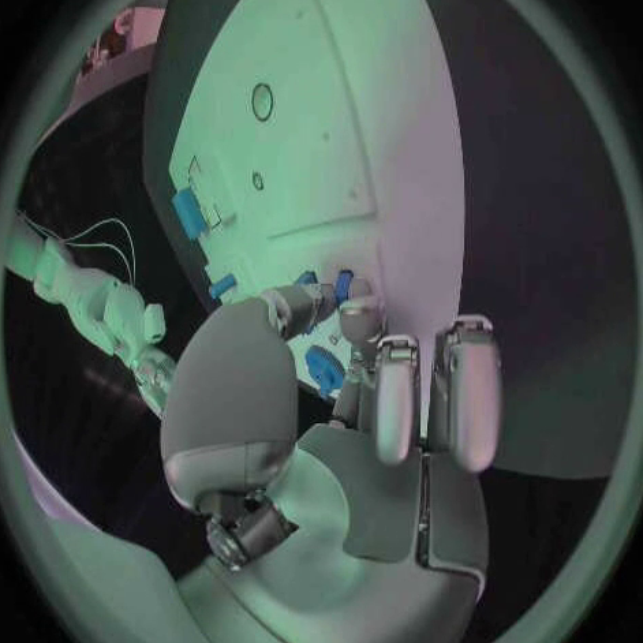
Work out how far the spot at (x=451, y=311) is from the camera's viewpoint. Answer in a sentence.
From the look of it, the spot at (x=451, y=311) is 103 mm from the camera.
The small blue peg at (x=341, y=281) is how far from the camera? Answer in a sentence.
The depth of the small blue peg at (x=341, y=281) is 126 mm.
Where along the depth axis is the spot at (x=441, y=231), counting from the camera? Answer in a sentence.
From the lens, the spot at (x=441, y=231) is about 84 mm away.
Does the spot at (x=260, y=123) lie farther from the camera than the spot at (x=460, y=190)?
Yes.
